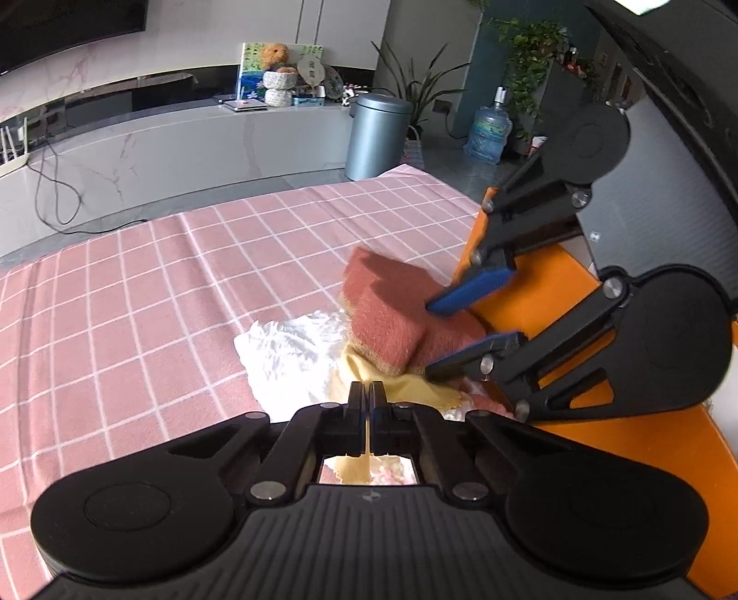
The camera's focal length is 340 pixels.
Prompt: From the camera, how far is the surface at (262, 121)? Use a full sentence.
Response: The depth of the surface at (262, 121) is 46.4 inches.

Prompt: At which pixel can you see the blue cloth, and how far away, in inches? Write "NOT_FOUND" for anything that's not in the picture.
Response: NOT_FOUND

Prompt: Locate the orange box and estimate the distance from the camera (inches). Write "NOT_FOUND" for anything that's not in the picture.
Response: (549, 286), 6.5 inches

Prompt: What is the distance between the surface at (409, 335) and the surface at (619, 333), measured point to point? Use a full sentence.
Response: The actual distance between the surface at (409, 335) and the surface at (619, 333) is close to 3.8 inches.

